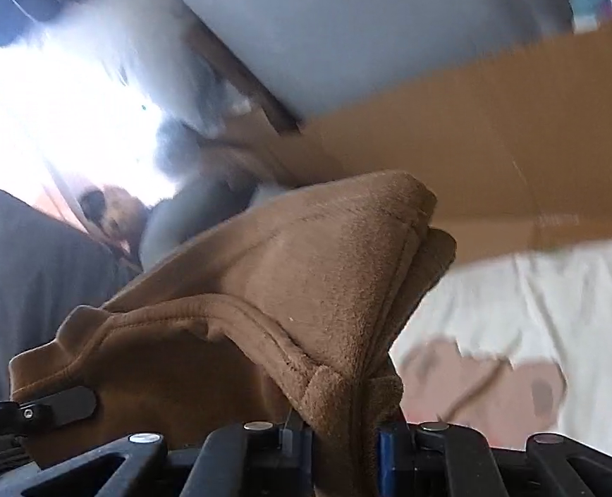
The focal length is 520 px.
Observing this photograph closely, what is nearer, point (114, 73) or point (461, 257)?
point (461, 257)

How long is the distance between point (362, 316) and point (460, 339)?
1.502ft

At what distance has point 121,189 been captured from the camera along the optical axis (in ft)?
3.26

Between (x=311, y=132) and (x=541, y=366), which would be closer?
(x=541, y=366)

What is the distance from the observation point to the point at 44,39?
2.612ft

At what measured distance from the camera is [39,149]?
34.74 inches

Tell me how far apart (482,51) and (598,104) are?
15.7 centimetres

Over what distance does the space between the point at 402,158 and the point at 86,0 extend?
0.57 metres

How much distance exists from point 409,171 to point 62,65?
635 millimetres

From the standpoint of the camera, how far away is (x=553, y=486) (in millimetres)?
69

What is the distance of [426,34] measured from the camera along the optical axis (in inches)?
21.75

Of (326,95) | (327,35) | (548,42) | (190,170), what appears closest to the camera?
(548,42)

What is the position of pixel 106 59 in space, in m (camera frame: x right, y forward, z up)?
(-0.327, 0.769, 0.307)

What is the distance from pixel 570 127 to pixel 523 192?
141mm

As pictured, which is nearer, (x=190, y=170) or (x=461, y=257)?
(x=461, y=257)

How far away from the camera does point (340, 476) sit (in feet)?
0.36

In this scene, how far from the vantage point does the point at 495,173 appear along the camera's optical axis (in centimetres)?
60.5

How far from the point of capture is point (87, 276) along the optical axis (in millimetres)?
879

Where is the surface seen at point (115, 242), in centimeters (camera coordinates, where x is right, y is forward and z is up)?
(-36.1, 94.9, 1.5)

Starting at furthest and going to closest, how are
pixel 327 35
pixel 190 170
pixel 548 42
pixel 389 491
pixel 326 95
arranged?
1. pixel 190 170
2. pixel 326 95
3. pixel 327 35
4. pixel 548 42
5. pixel 389 491

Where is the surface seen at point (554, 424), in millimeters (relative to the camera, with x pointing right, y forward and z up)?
(216, 403, -154)

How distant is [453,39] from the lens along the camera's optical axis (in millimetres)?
538

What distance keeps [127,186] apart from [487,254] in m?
0.70
